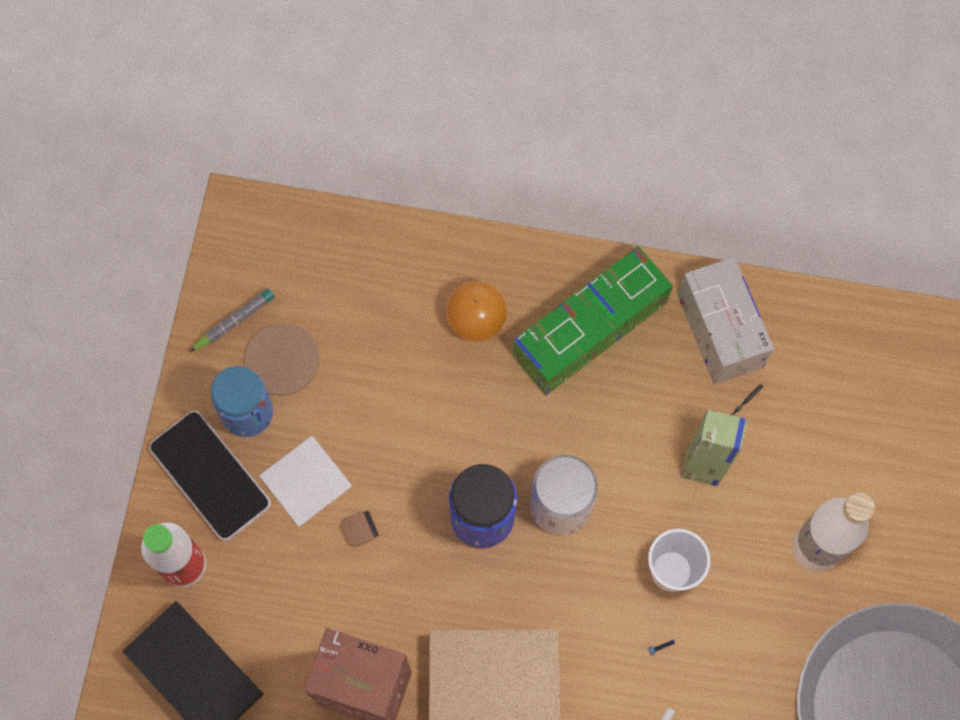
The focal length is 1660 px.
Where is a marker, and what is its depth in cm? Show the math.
Pixel: (235, 319)
Opposite edges: (189, 351), (272, 292)
Size in pixels = √((272 − 189)² + (351 − 292)²) = 102 px
Actual size ≈ 12.5 cm
Distance from the camera = focal length × actual size / size in pixels = 1660 × 12.5 / 102 = 203.4 cm
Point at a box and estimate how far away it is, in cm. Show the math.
Pixel: (191, 668)
Opposite edges: (165, 698), (220, 647)
Size in pixels = √((220 − 165)² + (698 − 647)²) = 75 px
Actual size ≈ 8.5 cm
Distance from the camera = focal length × actual size / size in pixels = 1660 × 8.5 / 75 = 188.1 cm
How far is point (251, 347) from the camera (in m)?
2.036
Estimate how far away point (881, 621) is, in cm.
192.3
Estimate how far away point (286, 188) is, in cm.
210.2
